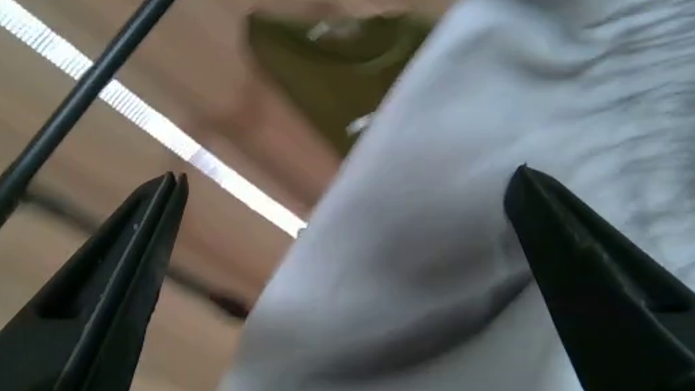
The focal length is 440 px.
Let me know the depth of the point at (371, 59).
47.3 cm
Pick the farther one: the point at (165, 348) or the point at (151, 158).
The point at (165, 348)
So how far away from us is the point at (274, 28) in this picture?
53.1 cm
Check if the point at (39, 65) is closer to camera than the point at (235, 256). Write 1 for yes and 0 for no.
1
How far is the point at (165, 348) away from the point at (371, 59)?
68.5 cm
